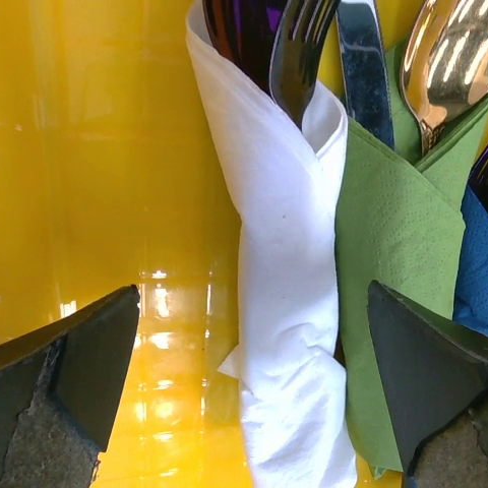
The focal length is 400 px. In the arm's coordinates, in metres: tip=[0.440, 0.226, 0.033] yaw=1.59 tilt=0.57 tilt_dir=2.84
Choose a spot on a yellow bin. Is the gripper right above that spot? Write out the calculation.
Yellow bin: pixel (74, 185)
Going straight down, the gripper lands at: (251, 295)
Offset right in the picture ≈ -0.060 m
Offset up in the picture ≈ 0.041 m
Picture right, in the arm's axes = (cos(yaw), sin(yaw)) = (cos(1.59), sin(1.59)) = (-0.019, 1.000)
Picture up, in the arm's axes = (-sin(yaw), cos(yaw)) = (-1.000, -0.019)
Move = offset right * picture right + offset up * picture up = -0.060 * (-0.019, 1.000) + 0.041 * (-1.000, -0.019) = (-0.040, -0.061) m
Target = tip + move = (0.440, 0.226) + (-0.040, -0.061) = (0.400, 0.165) m
Length of the move = sqrt((-0.040)^2 + (-0.061)^2) = 0.073 m
Lined up (within 0.02 m)? 0.073 >= 0.02, so no
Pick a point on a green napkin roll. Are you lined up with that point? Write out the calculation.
Green napkin roll: pixel (400, 226)
Going straight down, the gripper lands at: (251, 295)
Offset right in the picture ≈ 0.054 m
Offset up in the picture ≈ 0.025 m
Picture right, in the arm's axes = (cos(yaw), sin(yaw)) = (cos(1.59), sin(1.59)) = (-0.019, 1.000)
Picture up, in the arm's axes = (-sin(yaw), cos(yaw)) = (-1.000, -0.019)
Move = offset right * picture right + offset up * picture up = 0.054 * (-0.019, 1.000) + 0.025 * (-1.000, -0.019) = (-0.026, 0.054) m
Target = tip + move = (0.440, 0.226) + (-0.026, 0.054) = (0.414, 0.280) m
Length of the move = sqrt((-0.026)^2 + 0.054^2) = 0.060 m
Lined up (within 0.02 m)? 0.060 >= 0.02, so no
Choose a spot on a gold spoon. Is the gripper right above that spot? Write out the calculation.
Gold spoon: pixel (464, 41)
Going straight down, the gripper lands at: (251, 295)
Offset right in the picture ≈ 0.076 m
Offset up in the picture ≈ 0.089 m
Picture right, in the arm's axes = (cos(yaw), sin(yaw)) = (cos(1.59), sin(1.59)) = (-0.019, 1.000)
Picture up, in the arm's axes = (-sin(yaw), cos(yaw)) = (-1.000, -0.019)
Move = offset right * picture right + offset up * picture up = 0.076 * (-0.019, 1.000) + 0.089 * (-1.000, -0.019) = (-0.090, 0.074) m
Target = tip + move = (0.440, 0.226) + (-0.090, 0.074) = (0.350, 0.300) m
Length of the move = sqrt((-0.090)^2 + 0.074^2) = 0.117 m
Lined up (within 0.02 m)? 0.117 >= 0.02, so no
